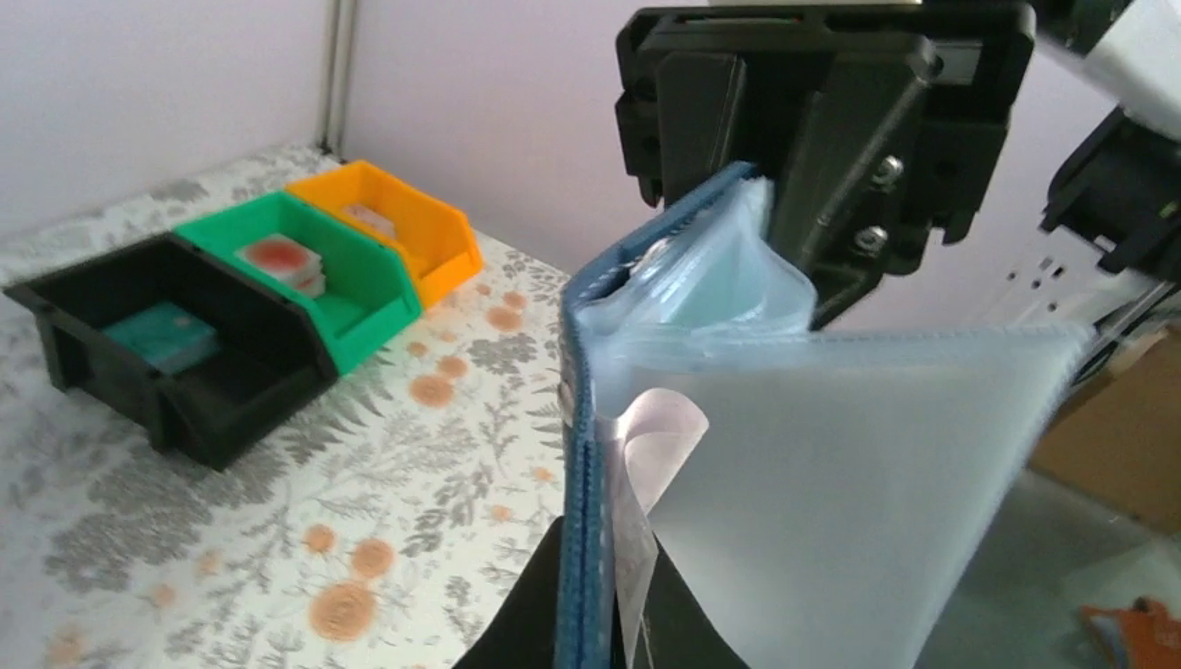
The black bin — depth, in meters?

0.498 meters.

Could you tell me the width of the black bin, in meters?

Somewhere near 0.131 meters.

